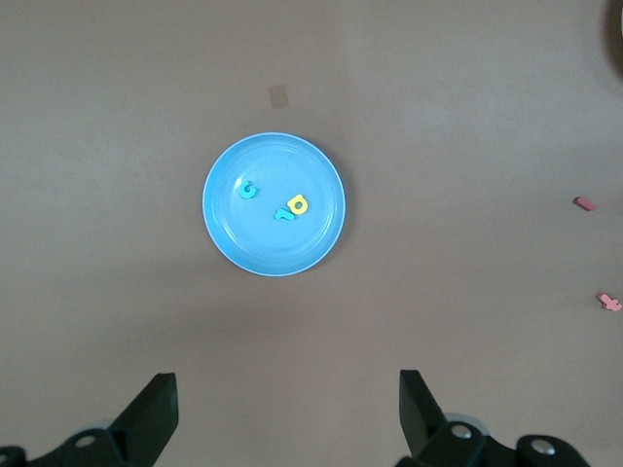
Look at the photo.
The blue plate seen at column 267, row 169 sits 53 cm from the camera.
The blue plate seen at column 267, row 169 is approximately 20 cm in width.
